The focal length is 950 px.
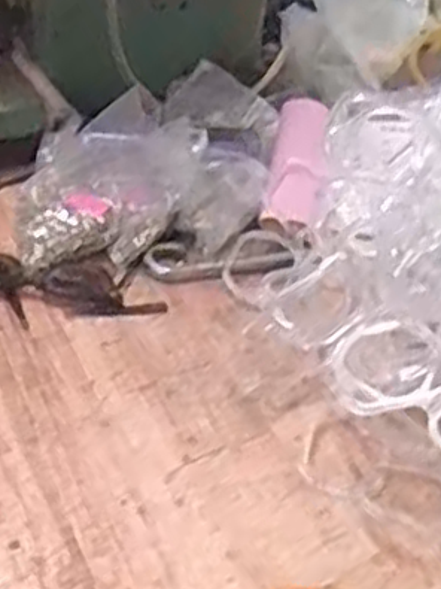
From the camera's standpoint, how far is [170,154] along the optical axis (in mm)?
873

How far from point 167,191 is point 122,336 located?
155 mm

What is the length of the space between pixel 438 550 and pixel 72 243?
41.1 cm

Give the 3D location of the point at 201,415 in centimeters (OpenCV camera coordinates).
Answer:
(-1.5, 8.9, 72.1)

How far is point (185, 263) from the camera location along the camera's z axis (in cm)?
88.4

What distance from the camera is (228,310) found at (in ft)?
2.744

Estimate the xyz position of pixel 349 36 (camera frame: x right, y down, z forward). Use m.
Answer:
(0.163, -0.327, 1.201)

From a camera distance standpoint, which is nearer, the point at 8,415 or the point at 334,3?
the point at 8,415

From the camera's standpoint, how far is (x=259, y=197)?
3.002 feet

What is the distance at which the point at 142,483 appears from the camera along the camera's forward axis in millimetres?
660

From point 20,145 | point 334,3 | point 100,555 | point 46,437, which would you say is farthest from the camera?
point 334,3

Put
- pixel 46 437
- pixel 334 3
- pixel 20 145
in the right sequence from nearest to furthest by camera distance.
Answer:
pixel 46 437 < pixel 20 145 < pixel 334 3

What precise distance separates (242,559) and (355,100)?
305mm

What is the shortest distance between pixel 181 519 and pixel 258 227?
0.334m

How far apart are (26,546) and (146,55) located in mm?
657

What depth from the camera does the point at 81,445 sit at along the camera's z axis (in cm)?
68.2

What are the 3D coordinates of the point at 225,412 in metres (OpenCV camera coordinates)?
(0.003, 0.087, 0.726)

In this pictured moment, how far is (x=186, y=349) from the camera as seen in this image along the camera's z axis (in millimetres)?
778

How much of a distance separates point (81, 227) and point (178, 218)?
0.091 metres

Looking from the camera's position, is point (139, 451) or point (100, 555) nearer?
point (100, 555)

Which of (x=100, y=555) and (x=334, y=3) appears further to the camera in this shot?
(x=334, y=3)

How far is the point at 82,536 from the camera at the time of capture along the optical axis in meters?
0.613

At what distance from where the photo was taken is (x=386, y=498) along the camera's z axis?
26.34 inches
